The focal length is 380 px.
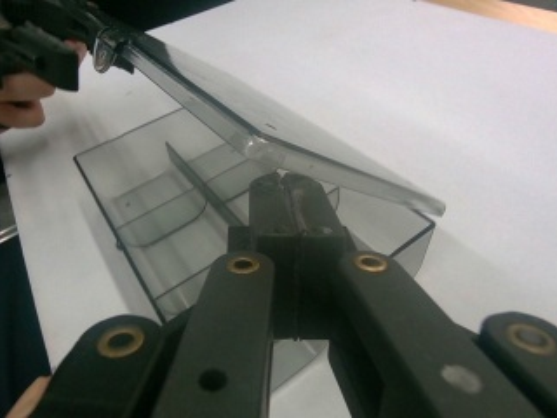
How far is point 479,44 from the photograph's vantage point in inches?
15.08

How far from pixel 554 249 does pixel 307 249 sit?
193 mm

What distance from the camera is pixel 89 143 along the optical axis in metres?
0.32

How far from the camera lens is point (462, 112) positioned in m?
0.31

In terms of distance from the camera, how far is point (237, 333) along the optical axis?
5.6cm

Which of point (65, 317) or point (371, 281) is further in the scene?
point (65, 317)

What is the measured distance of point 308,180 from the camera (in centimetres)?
11.7

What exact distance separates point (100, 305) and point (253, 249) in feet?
0.54

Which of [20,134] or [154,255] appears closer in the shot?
[154,255]

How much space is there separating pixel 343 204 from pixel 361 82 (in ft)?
0.52

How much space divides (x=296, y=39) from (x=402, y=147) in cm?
22.1

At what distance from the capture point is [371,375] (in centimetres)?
6.2

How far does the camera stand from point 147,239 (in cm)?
23.0

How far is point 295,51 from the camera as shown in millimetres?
410

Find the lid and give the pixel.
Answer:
(279,143)

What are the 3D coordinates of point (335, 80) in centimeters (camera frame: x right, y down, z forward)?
(5.2, -12.0, 35.7)

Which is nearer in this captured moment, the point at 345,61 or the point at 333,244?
the point at 333,244

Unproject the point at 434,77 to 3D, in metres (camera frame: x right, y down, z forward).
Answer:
(0.139, -0.118, 0.346)
